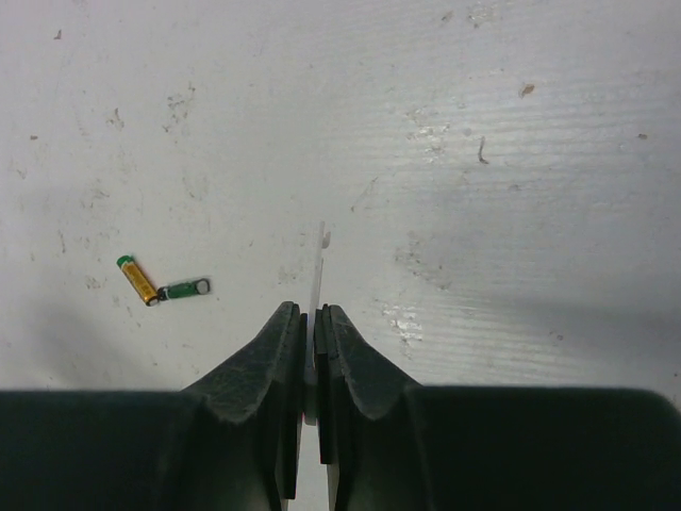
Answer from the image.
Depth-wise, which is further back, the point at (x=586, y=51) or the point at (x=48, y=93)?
point at (x=48, y=93)
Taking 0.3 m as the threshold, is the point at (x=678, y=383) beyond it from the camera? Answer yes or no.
no
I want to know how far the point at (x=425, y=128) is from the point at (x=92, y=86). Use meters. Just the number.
0.263
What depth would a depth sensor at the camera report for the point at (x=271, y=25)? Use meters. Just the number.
0.238
